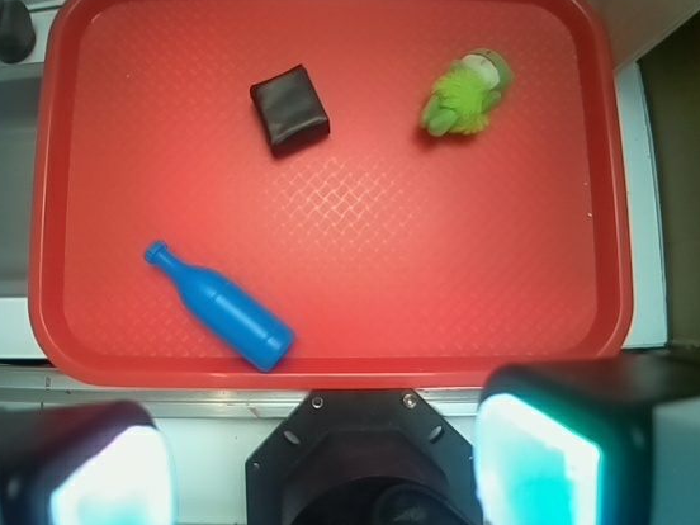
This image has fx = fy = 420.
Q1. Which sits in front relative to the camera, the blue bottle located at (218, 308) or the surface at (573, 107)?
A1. It looks like the blue bottle located at (218, 308) is nearer.

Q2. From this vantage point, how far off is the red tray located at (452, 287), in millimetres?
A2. I'd estimate 295 millimetres.

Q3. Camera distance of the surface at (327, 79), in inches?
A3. 11.9 inches.

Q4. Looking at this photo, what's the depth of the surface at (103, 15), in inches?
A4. Around 11.7 inches.

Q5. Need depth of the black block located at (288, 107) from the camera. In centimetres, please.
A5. Somewhere near 28.2 centimetres.

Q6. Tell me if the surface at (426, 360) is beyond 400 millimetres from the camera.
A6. no

